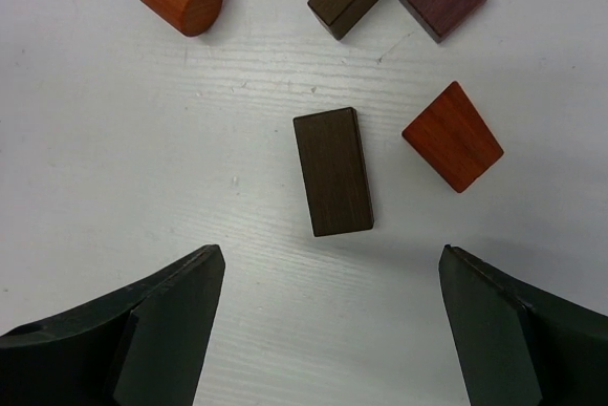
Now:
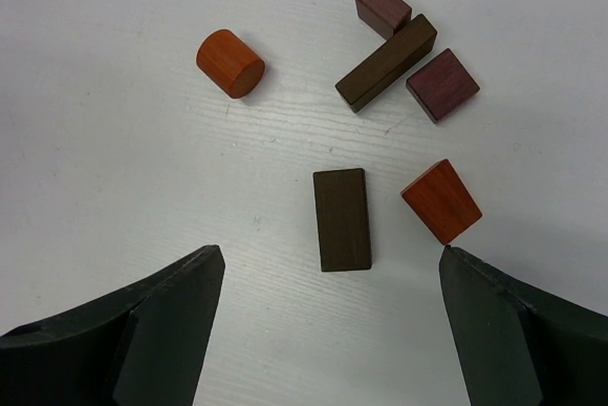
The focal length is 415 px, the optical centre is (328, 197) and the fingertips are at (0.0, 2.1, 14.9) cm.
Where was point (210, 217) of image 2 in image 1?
[180, 184]
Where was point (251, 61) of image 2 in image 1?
out of view
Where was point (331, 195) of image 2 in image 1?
[318, 144]
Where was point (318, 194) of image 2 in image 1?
[301, 144]
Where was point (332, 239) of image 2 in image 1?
[323, 197]
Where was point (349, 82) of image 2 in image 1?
out of view
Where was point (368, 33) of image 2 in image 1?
out of view
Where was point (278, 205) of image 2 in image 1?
[257, 162]
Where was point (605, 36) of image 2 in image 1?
out of view
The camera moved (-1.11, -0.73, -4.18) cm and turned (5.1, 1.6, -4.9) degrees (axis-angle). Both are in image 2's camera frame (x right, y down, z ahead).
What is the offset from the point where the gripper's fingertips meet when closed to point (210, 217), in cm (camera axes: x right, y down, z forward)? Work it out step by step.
Same point in image 1: (180, 184)
Lens distortion: small
With the camera's turn undone = (180, 184) rotated by (-5.1, -1.6, 4.9) degrees = (167, 208)
Shift in x = 167 - 210 = -43 px
Pixels from centre = 167 - 328 = -161 px
Depth = (focal length · move right - pixels from centre · move ahead) / shift = (415 · (-1.11) - (-161) · (-4.18)) / (-43) = (-460.65 - 672.98) / (-43) = -1133.63 / (-43) = 26.4 cm
Right of the camera = (x - centre x) · depth / focal length = (210 - 328) · 26.4 / 415 = -7.5 cm
Down from the camera = (y - centre y) · depth / focal length = (217 - 197) · 26.4 / 415 = 1.3 cm
Offset = (right, down, depth) - fingertips = (-7.5, 1.3, 26.4) - (0.0, 2.1, 14.9) = (-7.5, -0.8, 11.5) cm
Would the fingertips close on that exact spot? no
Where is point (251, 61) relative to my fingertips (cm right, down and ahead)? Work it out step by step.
Same point in image 1: out of view, so can't triangulate
Depth by eye ≈ 23.3 cm
Right of the camera = (x - centre x) · depth / focal length = (251 - 328) · 23.3 / 415 = -4.3 cm
Down from the camera = (y - centre y) · depth / focal length = (61 - 197) · 23.3 / 415 = -7.6 cm
Offset = (right, down, depth) - fingertips = (-4.3, -7.6, 23.3) - (0.0, 2.1, 14.9) = (-4.3, -9.7, 8.4) cm
Would the fingertips close on that exact spot? no
